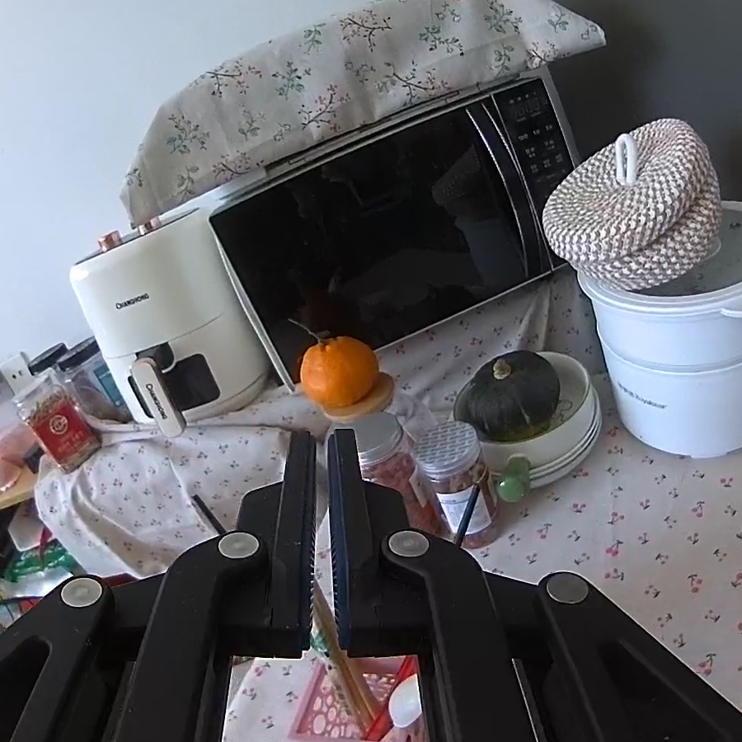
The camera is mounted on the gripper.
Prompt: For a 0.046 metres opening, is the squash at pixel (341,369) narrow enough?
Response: No

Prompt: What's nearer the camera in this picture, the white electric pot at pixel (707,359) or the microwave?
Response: The white electric pot

